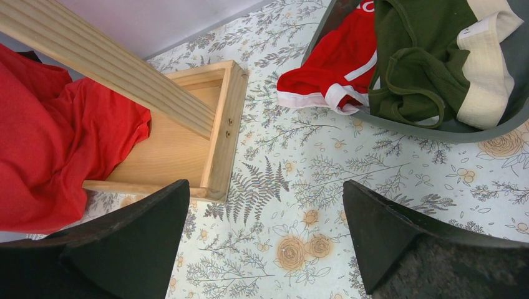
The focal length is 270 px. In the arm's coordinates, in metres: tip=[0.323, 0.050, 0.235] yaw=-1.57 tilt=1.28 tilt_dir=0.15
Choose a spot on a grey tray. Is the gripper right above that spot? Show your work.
Grey tray: pixel (513, 43)
Spot straight below the gripper: (351, 224)
Offset right in the image ~ 0.209 m
Offset up in the image ~ 0.194 m
Image right, in the arm's axes = (cos(yaw), sin(yaw)) = (cos(-1.57), sin(-1.57)) = (0.001, -1.000)
Image up, in the arm's axes = (-sin(yaw), cos(yaw)) = (1.000, 0.001)
Move = offset right * image right + offset up * image up = 0.209 * (0.001, -1.000) + 0.194 * (1.000, 0.001) = (0.194, -0.209) m
New position = tip + move = (0.323, 0.050) + (0.194, -0.209) = (0.517, -0.159) m
Length of the move = sqrt(0.194**2 + (-0.209)**2) = 0.285 m
Lined up (within 0.02 m)? 0.285 >= 0.02, so no
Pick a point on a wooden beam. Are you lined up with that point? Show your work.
Wooden beam: pixel (39, 23)
Spot straight below the gripper: (351, 224)
Offset right in the image ~ -0.195 m
Offset up in the image ~ 0.156 m
Image right, in the arm's axes = (cos(yaw), sin(yaw)) = (cos(-1.57), sin(-1.57)) = (0.001, -1.000)
Image up, in the arm's axes = (-sin(yaw), cos(yaw)) = (1.000, 0.001)
Move = offset right * image right + offset up * image up = -0.195 * (0.001, -1.000) + 0.156 * (1.000, 0.001) = (0.156, 0.195) m
New position = tip + move = (0.323, 0.050) + (0.156, 0.195) = (0.479, 0.245) m
Length of the move = sqrt(0.156**2 + 0.195**2) = 0.250 m
Lined up (within 0.02 m)? 0.250 >= 0.02, so no
